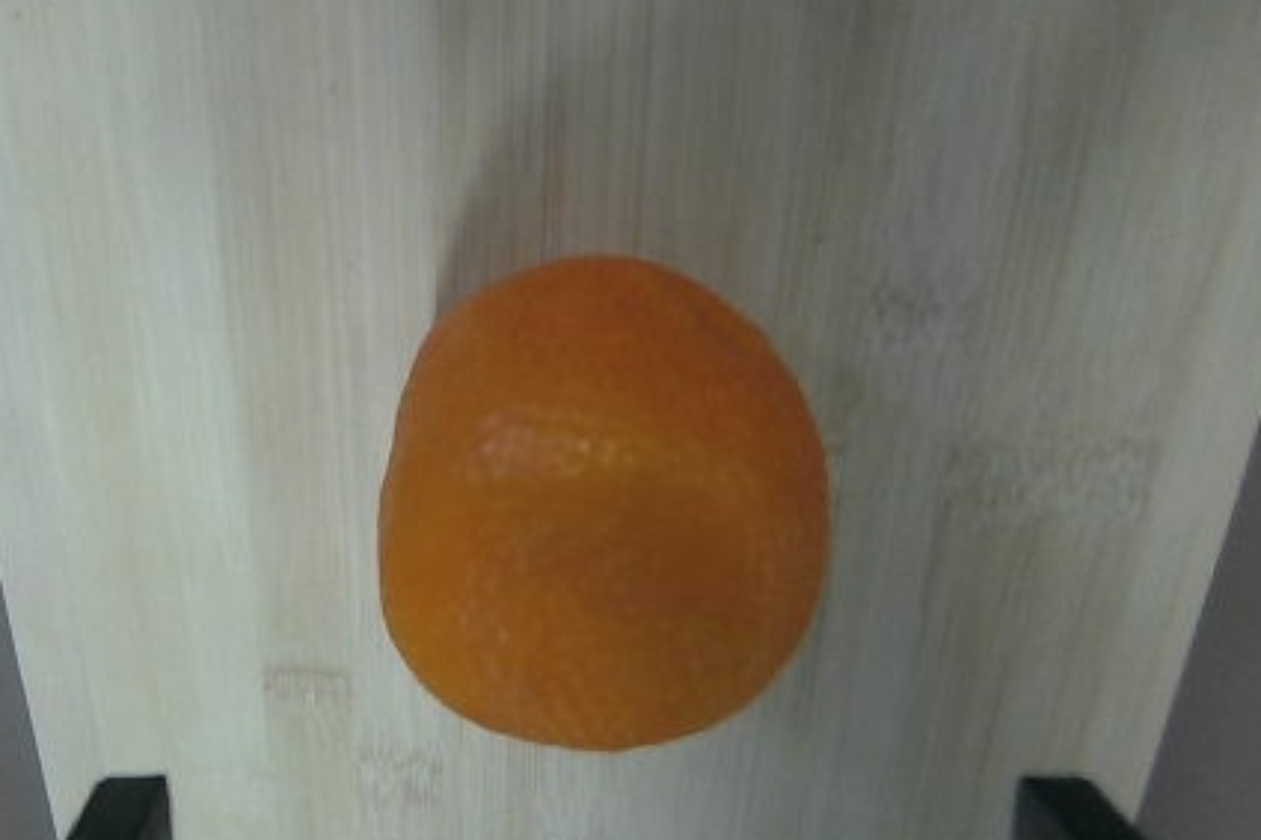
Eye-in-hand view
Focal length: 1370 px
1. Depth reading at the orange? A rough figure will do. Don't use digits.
Eighteen centimetres.
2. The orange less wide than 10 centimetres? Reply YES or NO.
YES.
